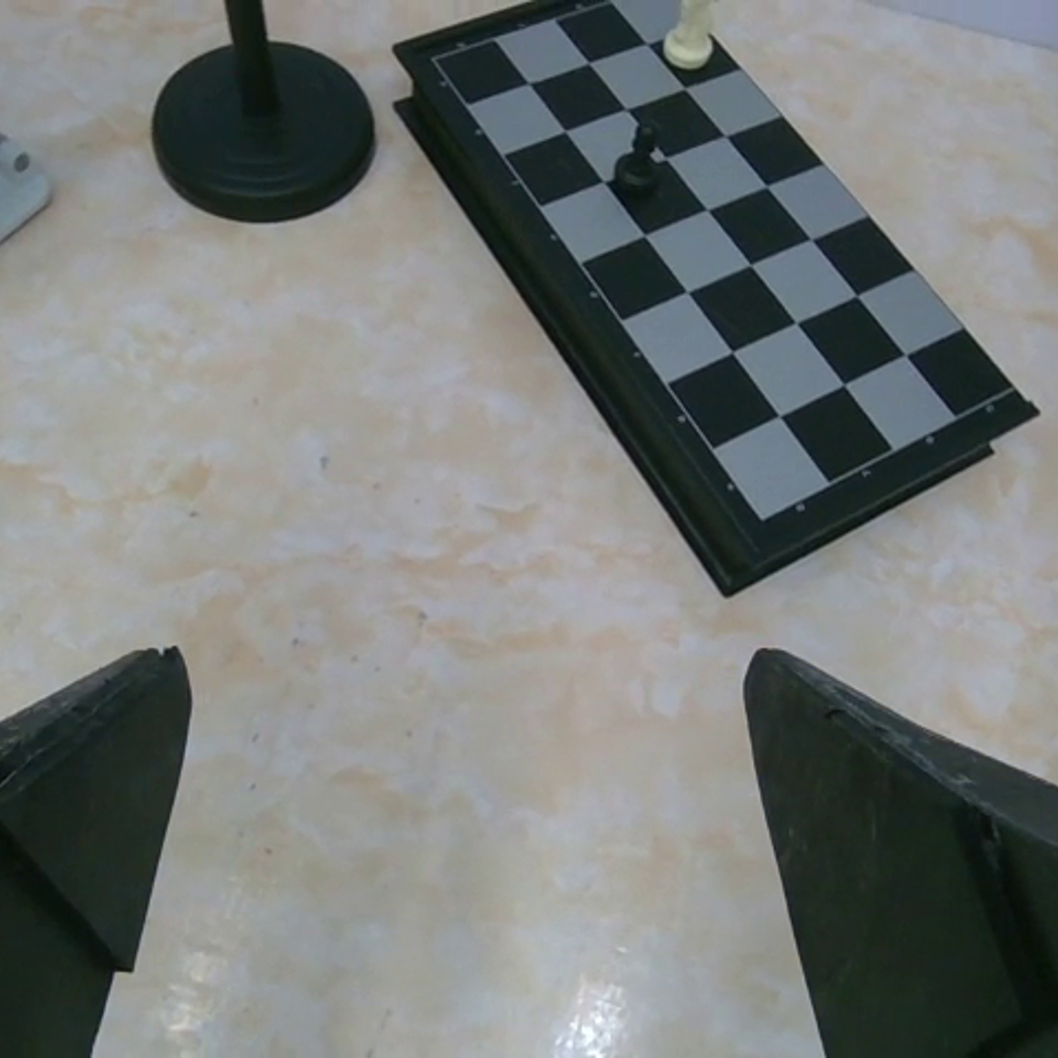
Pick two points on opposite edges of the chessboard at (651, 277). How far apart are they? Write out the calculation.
Real size ≈ 16.2 cm
Endpoints: (555, 343), (823, 161)
Size in the image = √((823 − 555)² + (343 − 161)²) = 324 px
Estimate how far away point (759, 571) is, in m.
0.408
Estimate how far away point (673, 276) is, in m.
0.430
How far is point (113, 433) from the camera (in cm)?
41.9
